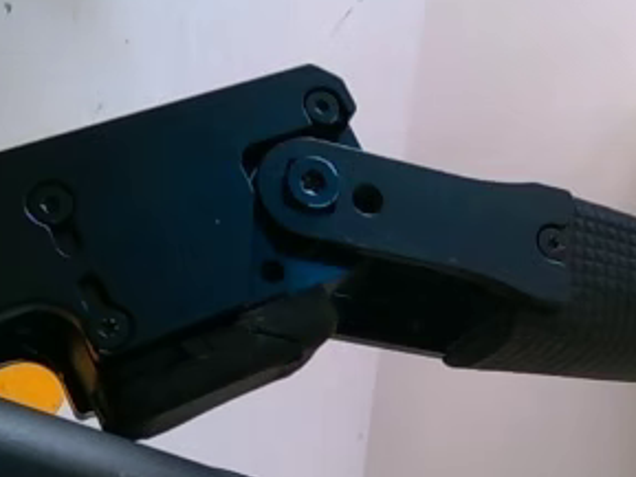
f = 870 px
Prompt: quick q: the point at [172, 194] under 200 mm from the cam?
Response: Yes

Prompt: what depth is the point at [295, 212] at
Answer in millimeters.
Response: 90 mm

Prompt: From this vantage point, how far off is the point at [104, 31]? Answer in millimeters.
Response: 339 mm

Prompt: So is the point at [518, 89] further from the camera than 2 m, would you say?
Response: No

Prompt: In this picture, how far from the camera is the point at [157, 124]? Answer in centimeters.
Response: 9.1 cm

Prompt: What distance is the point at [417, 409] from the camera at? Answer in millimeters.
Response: 684 mm

